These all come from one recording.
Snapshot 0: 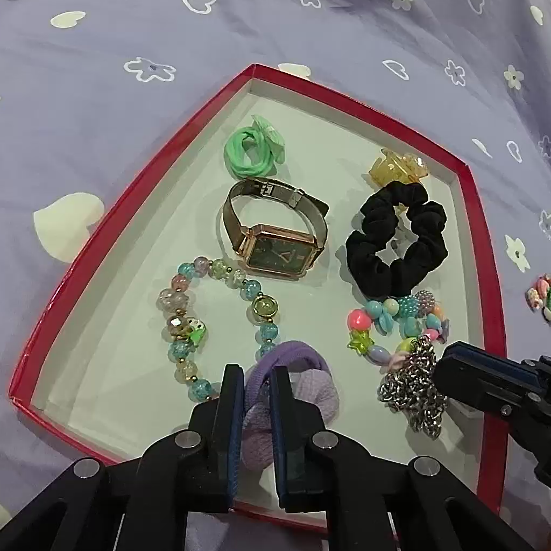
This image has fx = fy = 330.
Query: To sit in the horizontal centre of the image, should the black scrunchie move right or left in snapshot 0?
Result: left
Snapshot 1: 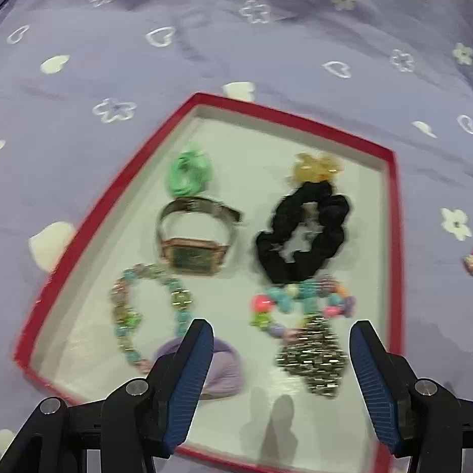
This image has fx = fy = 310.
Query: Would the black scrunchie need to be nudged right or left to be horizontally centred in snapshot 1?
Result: left
